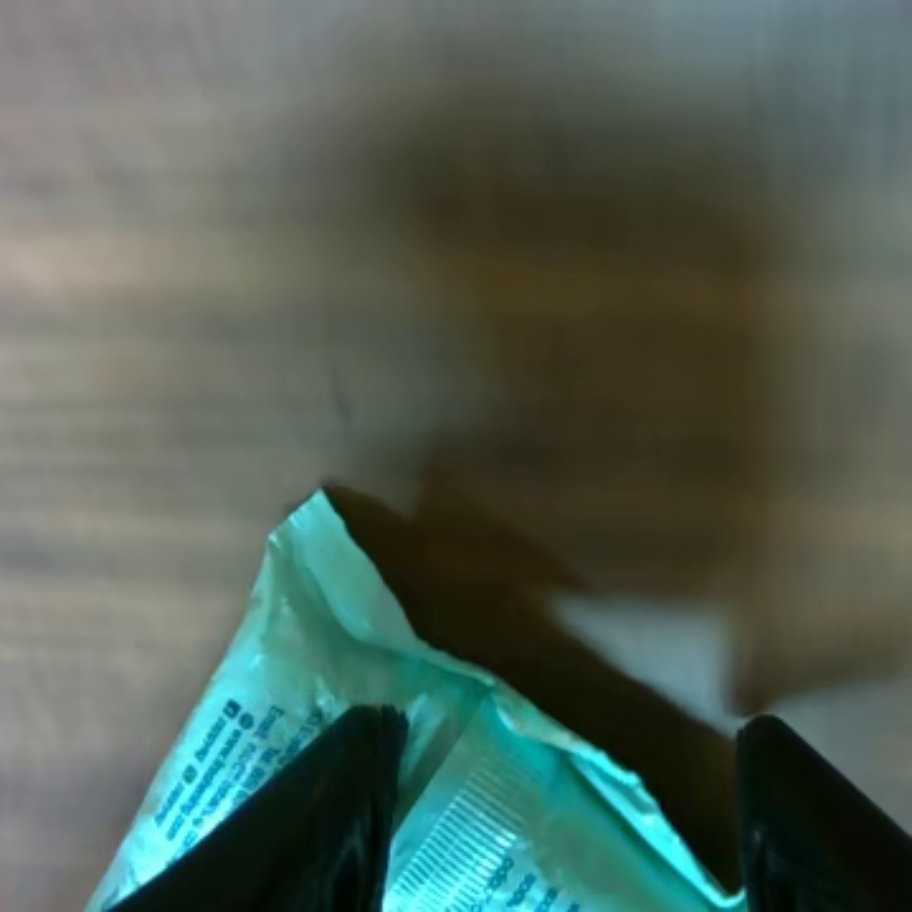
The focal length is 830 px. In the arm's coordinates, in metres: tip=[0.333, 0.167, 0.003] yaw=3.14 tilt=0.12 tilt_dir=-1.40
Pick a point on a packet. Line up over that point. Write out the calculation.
Packet: at (533, 832)
Where the gripper would land: (572, 740)
Offset right in the picture ≈ -0.005 m
Offset up in the picture ≈ -0.010 m
Picture right, in the arm's axes = (cos(yaw), sin(yaw)) = (cos(3.14), sin(3.14)) = (-1.000, 0.002)
Picture up, in the arm's axes = (-sin(yaw), cos(yaw)) = (-0.002, -1.000)
Move = offset right × picture right + offset up × picture up = -0.005 × (-1.000, 0.002) + (-0.010) × (-0.002, -1.000) = (0.005, 0.010) m
New position = tip + move = (0.333, 0.167) + (0.005, 0.010) = (0.338, 0.177) m
Length of the move = √(0.005² + 0.010²) = 0.011 m
Already lined up (within 0.02 m)? 0.011 < 0.02, so yes
